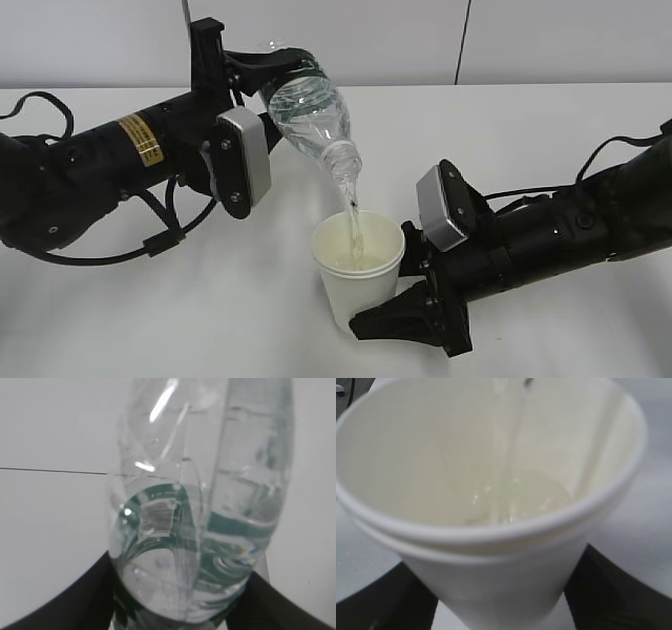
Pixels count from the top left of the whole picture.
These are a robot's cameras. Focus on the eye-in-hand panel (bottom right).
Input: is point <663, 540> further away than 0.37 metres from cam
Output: no
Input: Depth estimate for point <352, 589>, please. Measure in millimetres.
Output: about 177 millimetres
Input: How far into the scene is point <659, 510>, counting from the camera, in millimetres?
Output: about 184 millimetres
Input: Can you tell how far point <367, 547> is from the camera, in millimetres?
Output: about 200 millimetres
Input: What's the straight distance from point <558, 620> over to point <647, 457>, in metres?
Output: about 0.155 metres
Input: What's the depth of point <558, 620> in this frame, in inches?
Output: about 5.7 inches
